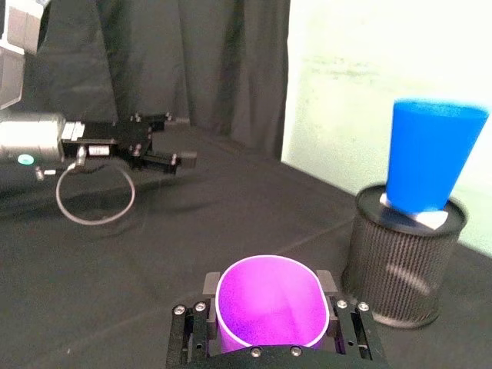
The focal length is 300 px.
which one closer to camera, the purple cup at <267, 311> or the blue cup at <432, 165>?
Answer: the purple cup
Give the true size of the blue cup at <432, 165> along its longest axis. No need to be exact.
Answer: Roughly 0.09 m at its longest.
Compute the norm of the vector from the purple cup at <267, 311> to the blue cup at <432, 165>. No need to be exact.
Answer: The distance is about 0.16 m.
